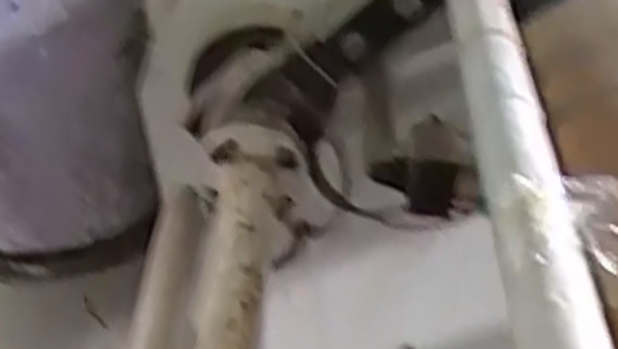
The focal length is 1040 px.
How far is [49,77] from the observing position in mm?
1046

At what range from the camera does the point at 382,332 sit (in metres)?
1.142

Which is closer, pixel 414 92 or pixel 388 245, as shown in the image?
pixel 414 92

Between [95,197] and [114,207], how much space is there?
23mm

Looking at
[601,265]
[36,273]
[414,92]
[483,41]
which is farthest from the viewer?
[36,273]

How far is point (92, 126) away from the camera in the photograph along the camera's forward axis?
107.6 centimetres

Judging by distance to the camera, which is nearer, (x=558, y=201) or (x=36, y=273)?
(x=558, y=201)

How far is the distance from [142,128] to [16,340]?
322mm

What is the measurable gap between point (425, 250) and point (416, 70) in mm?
195

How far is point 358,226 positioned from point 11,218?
1.239 ft

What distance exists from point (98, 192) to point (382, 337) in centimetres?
34.4

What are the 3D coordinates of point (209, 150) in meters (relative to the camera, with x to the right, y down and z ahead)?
(-0.081, -0.020, 0.856)

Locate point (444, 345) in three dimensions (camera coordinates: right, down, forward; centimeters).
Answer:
(14.6, 18.4, 111.8)

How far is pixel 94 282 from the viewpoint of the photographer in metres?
1.172

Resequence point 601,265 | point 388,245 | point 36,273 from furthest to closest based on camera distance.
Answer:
1. point 36,273
2. point 388,245
3. point 601,265

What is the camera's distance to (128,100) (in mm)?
1043

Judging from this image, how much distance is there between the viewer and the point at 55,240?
112.3cm

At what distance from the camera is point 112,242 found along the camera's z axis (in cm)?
111.8

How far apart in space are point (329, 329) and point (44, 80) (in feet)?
1.350

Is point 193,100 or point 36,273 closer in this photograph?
point 193,100

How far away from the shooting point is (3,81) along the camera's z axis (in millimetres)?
1044

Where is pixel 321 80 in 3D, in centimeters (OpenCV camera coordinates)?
(1.1, -7.9, 87.1)

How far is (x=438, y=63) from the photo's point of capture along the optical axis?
857 mm
